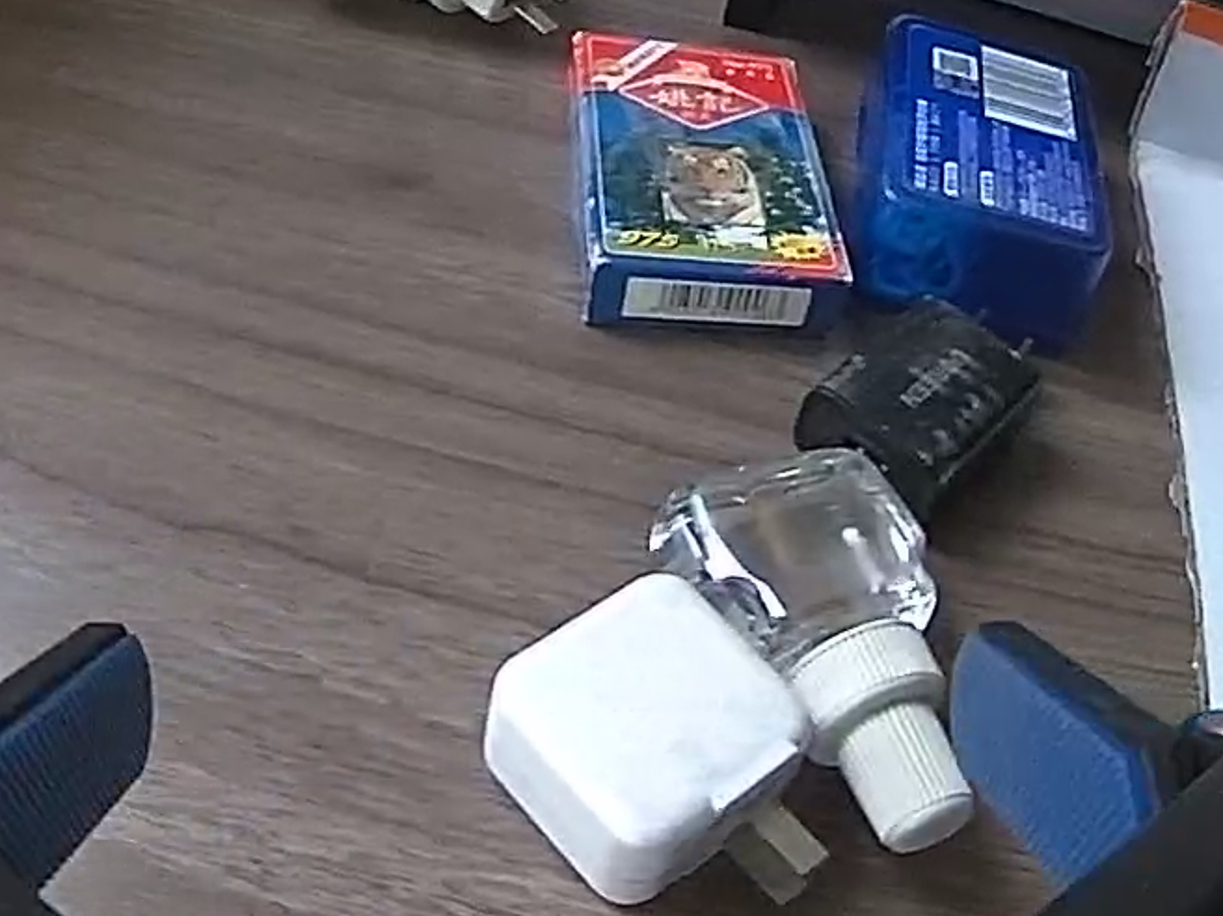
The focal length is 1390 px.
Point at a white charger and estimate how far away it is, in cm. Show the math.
Position in the image: (639, 728)
Endpoints: (563, 853), (773, 673)
Size in pixels = √((773 − 563)² + (853 − 673)²) = 277 px
Real size ≈ 4.4 cm
Depth = focal length × real size ÷ size in pixels = 1390 × 4.4 ÷ 277 = 22.1 cm
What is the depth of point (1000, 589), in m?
0.269
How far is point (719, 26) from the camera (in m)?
0.407
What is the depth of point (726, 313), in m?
0.308
